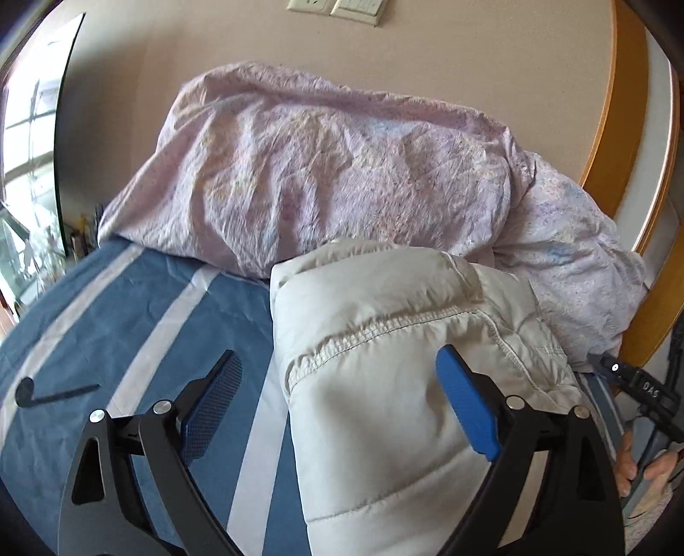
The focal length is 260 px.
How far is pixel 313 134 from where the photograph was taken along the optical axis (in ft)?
0.96

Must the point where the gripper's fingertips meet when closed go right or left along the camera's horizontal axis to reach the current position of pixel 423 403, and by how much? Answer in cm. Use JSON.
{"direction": "right", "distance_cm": 4.8}

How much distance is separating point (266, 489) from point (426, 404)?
0.14 m

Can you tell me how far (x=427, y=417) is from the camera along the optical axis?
0.13 meters

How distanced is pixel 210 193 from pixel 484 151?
1.207 feet

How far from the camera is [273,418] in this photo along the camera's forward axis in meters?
0.20

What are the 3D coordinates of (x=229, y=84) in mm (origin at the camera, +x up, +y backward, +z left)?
(293, -292, 168)

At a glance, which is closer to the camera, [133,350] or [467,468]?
[467,468]

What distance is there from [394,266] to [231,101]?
0.33 metres

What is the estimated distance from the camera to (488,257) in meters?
0.36

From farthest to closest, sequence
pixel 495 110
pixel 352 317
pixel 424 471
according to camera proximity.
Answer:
pixel 495 110, pixel 352 317, pixel 424 471

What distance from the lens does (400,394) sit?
0.14 meters

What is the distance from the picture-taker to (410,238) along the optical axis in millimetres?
301

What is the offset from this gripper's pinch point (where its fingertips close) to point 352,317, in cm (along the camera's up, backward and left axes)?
(0.9, -4.2, -0.8)

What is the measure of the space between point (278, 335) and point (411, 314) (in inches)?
3.90

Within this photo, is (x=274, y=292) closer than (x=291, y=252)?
Yes

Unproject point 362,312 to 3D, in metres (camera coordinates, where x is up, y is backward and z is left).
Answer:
(-0.023, -0.174, -0.014)

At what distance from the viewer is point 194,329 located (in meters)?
0.24

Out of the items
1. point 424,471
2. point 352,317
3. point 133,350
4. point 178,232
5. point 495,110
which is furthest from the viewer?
point 495,110

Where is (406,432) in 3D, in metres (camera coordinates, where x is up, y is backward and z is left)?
(-0.085, -0.125, -0.036)

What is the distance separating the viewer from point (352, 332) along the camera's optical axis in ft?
0.55

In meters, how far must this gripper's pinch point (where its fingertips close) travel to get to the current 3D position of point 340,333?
0.04

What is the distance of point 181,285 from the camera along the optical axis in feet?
0.93

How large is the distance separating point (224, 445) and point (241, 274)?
217 mm

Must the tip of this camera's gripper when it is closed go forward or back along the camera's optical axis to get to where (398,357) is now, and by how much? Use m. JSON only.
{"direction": "forward", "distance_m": 0.025}

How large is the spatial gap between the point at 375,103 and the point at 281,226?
215 millimetres

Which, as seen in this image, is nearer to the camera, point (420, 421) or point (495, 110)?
point (420, 421)
